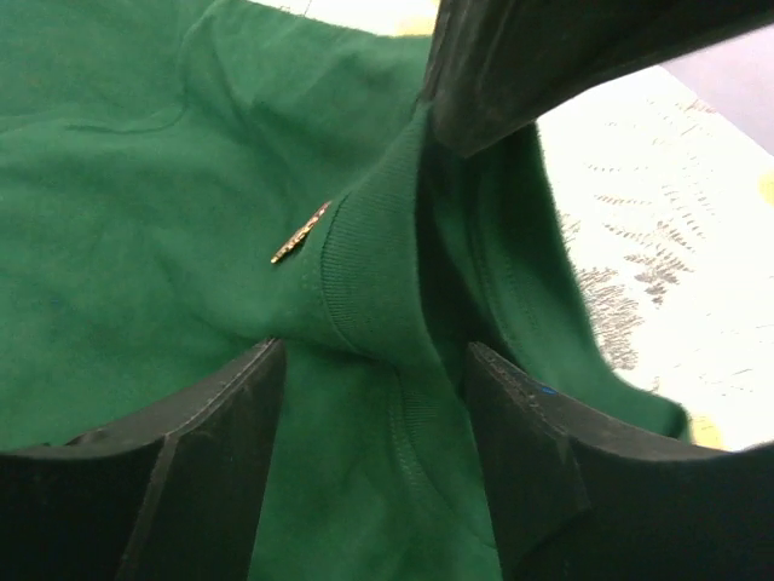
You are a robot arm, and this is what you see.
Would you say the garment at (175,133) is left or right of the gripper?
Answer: left
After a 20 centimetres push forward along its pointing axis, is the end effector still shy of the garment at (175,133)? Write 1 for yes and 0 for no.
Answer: 0
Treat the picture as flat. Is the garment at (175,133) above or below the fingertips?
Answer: above
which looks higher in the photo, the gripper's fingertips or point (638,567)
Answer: the gripper's fingertips
